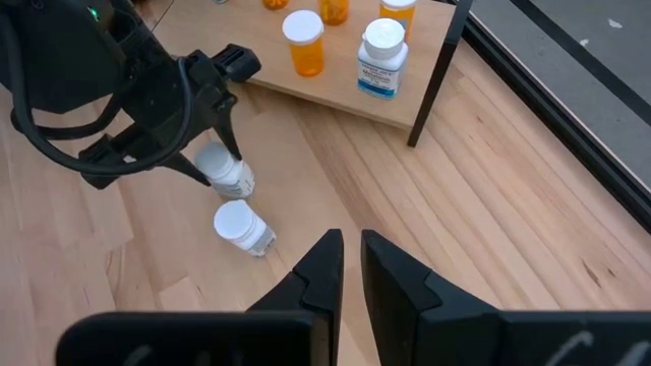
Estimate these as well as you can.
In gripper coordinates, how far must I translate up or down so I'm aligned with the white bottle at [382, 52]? Move 0.063 m up.
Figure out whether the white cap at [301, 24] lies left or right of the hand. From what I can see, left.
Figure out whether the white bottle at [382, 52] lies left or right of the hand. From what I can see, right.
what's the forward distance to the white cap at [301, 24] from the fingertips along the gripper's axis 0.311 m ahead.
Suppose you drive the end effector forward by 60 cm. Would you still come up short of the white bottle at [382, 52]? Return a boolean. False
